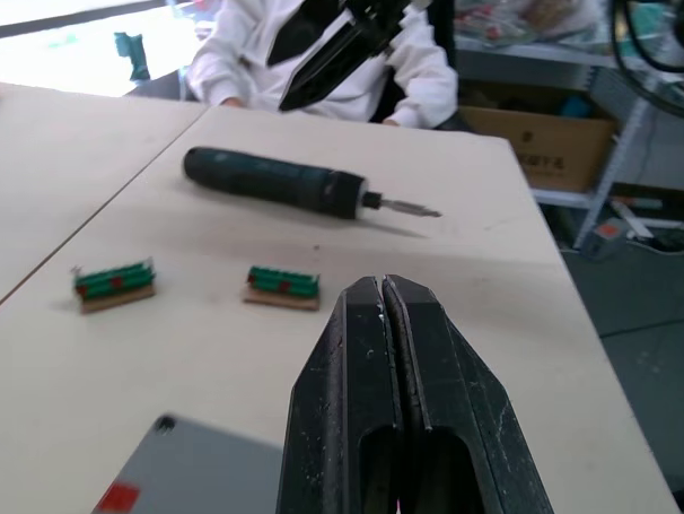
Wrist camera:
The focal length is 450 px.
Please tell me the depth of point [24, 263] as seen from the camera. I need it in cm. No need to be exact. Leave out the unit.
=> 31
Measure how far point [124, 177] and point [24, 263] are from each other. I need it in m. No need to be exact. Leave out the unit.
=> 0.14
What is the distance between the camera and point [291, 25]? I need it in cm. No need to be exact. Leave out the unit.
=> 33
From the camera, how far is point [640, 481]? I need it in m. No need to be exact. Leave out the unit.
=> 0.22
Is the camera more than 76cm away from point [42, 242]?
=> No
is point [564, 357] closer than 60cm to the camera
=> Yes
